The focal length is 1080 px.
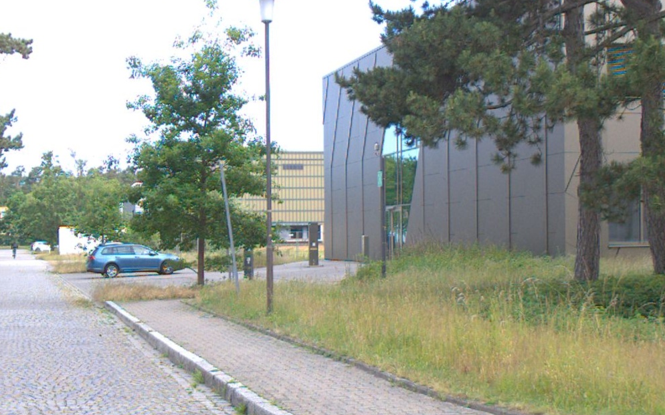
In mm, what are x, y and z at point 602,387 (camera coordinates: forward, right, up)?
(9251, 2241, -1437)

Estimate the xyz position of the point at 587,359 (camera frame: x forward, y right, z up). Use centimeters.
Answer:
(994, 227, -131)

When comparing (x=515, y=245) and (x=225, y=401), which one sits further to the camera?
(x=515, y=245)

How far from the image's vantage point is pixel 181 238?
1226 inches

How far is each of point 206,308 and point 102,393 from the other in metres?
11.4

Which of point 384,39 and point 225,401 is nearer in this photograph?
point 225,401

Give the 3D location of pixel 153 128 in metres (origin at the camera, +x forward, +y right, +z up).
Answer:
(28.17, -4.70, 1.98)

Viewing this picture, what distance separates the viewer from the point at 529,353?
1055 centimetres

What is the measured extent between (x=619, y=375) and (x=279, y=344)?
676 cm

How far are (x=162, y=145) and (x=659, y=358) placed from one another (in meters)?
20.4

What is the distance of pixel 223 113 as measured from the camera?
29.1 m

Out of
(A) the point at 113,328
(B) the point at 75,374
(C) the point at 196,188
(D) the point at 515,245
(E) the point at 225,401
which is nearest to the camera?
(E) the point at 225,401

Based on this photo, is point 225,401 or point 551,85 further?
point 551,85

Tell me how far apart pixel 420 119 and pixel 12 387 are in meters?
9.50

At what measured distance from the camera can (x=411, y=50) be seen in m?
19.7

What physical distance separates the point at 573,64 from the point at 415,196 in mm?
28802

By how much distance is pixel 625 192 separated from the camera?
688 inches

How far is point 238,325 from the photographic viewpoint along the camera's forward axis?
1881 centimetres

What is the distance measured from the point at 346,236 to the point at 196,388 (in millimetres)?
45245

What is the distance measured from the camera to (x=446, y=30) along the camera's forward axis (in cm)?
1924

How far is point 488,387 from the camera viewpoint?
33.2ft

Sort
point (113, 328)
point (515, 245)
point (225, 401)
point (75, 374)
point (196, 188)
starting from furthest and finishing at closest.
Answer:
point (515, 245), point (196, 188), point (113, 328), point (75, 374), point (225, 401)

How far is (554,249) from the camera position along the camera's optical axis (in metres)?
36.1
